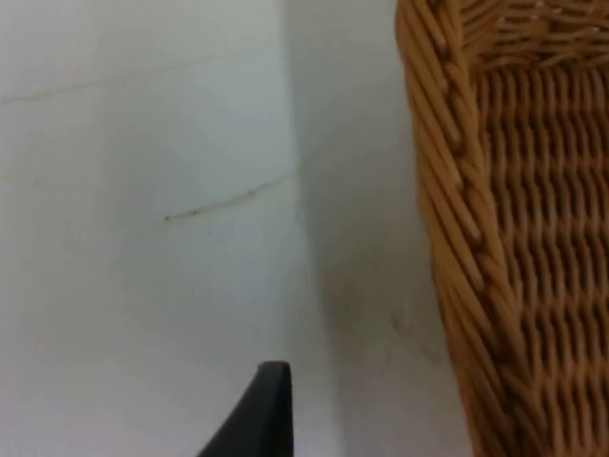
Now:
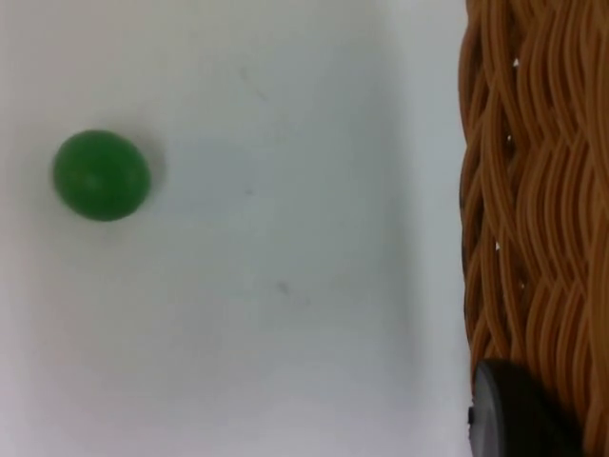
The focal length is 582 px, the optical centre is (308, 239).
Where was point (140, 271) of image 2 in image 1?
out of view
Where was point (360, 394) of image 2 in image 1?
out of view
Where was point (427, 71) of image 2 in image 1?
out of view
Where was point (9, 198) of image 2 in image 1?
out of view
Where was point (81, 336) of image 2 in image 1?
out of view
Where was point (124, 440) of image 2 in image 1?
out of view
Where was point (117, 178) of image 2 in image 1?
out of view
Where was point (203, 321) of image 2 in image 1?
out of view
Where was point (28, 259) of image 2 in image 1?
out of view
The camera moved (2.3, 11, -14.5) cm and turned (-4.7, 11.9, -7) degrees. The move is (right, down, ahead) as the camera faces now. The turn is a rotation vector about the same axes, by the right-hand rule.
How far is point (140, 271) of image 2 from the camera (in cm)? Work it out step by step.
Same point in image 1: out of view, so can't triangulate
Estimated depth ~ 30.6 cm
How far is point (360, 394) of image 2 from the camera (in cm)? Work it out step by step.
Same point in image 1: out of view, so can't triangulate
Estimated depth ~ 35.1 cm
